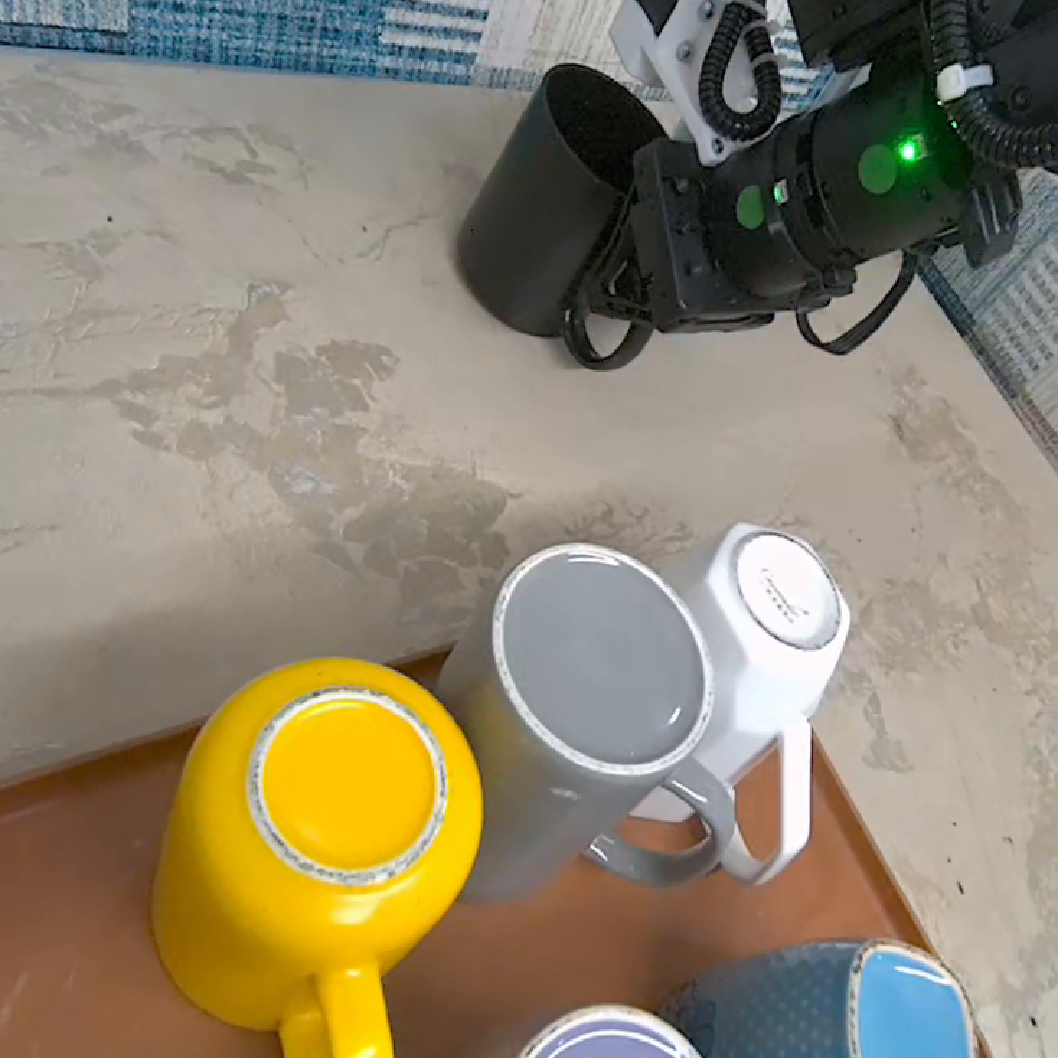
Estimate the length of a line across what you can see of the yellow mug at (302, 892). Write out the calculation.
Actual size ≈ 6.9 cm
Opposite edges: (165, 846), (424, 933)
Size in the image = √((424 − 165)² + (933 − 846)²) = 273 px
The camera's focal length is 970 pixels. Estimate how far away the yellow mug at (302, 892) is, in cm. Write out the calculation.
Depth = focal length × actual size ÷ size in the image = 970 × 6.9 ÷ 273 = 24.5 cm
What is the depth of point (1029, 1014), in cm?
46.2
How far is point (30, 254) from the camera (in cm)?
40.4
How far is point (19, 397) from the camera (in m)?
0.373
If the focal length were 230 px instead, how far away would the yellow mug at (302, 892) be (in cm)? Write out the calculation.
Depth = focal length × actual size ÷ size in the image = 230 × 6.9 ÷ 273 = 5.8 cm
